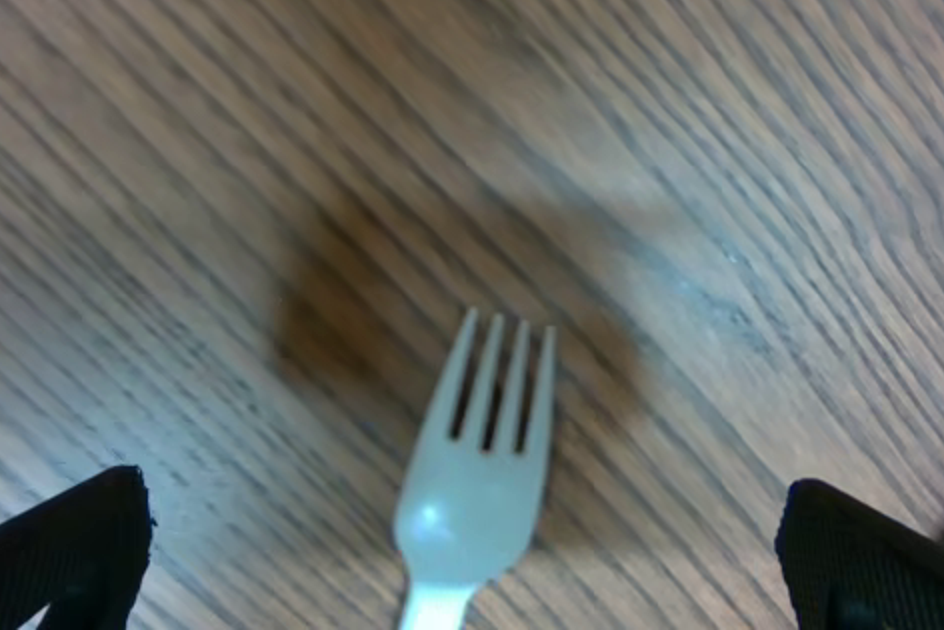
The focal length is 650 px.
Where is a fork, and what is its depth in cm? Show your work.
Pixel: (469, 509)
Endpoints: (410, 462), (540, 494)
Apparent span = √((540 - 410)² + (494 - 462)²) = 134 px
True span ≈ 2.6 cm
Distance from the camera = focal length × true span / apparent span = 650 × 2.6 / 134 = 12.6 cm
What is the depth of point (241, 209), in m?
0.118
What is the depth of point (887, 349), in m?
0.131
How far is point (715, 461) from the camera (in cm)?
13.3
